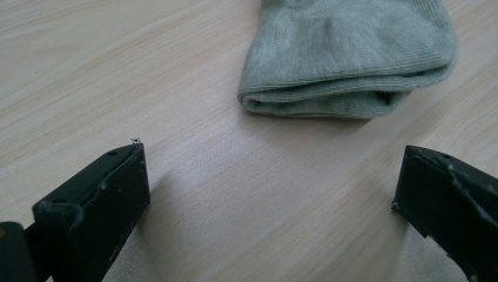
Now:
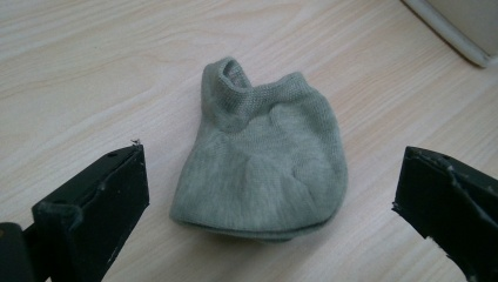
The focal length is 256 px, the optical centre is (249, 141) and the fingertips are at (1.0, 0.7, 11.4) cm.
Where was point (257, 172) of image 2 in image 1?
[345, 21]
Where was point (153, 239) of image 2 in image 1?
[215, 134]
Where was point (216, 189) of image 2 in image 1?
[293, 56]
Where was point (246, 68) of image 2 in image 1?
out of view
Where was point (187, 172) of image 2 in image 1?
[255, 50]
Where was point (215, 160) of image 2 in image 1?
[286, 38]
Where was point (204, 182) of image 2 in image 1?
[277, 56]
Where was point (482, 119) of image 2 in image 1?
out of view
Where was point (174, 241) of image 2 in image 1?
[242, 134]
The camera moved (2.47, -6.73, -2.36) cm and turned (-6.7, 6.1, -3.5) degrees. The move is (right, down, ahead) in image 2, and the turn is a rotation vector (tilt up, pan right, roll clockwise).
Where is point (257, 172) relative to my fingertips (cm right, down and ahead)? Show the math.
In image 1: (345, 21)
Lens distortion: small
With the camera's turn undone = (345, 21) rotated by (6.7, -6.1, 3.5) degrees = (328, -7)
Disparity in y = -7 - 172 = -179 px
Pixels from centre = -7 - 141 = -148 px
Depth = (focal length * move down - pixels from centre * move ahead) / disparity = (256 * (-6.73) - (-148) * (-2.36)) / (-179) = (-1722.88 - 349.28) / (-179) = -2072.16 / (-179) = 11.6 cm
Right of the camera = (x - centre x) * depth / focal length = (257 - 249) * 11.6 / 256 = 0.4 cm
Down from the camera = (y - centre y) * depth / focal length = (172 - 141) * 11.6 / 256 = 1.4 cm
Offset = (right, down, depth) - fingertips = (0.4, 1.4, 11.6) - (1.0, 0.7, 11.4) = (-0.6, 0.7, 0.2) cm
If I closed now, would that point be between the fingertips? yes
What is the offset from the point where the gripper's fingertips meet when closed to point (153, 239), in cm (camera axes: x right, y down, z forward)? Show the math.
In image 1: (215, 134)
Lens distortion: small
With the camera's turn undone = (215, 134) rotated by (6.7, -6.1, 3.5) degrees = (188, 100)
Disparity in y = 100 - 239 = -139 px
Pixels from centre = 100 - 141 = -41 px
Depth = (focal length * move down - pixels from centre * move ahead) / disparity = (256 * (-6.73) - (-41) * (-2.36)) / (-139) = (-1722.88 - 96.76) / (-139) = -1819.64 / (-139) = 13.1 cm
Right of the camera = (x - centre x) * depth / focal length = (153 - 249) * 13.1 / 256 = -4.9 cm
Down from the camera = (y - centre y) * depth / focal length = (239 - 141) * 13.1 / 256 = 5.0 cm
Offset = (right, down, depth) - fingertips = (-4.9, 5.0, 13.1) - (1.0, 0.7, 11.4) = (-5.9, 4.3, 1.7) cm
If I closed now, would that point be between the fingertips? no
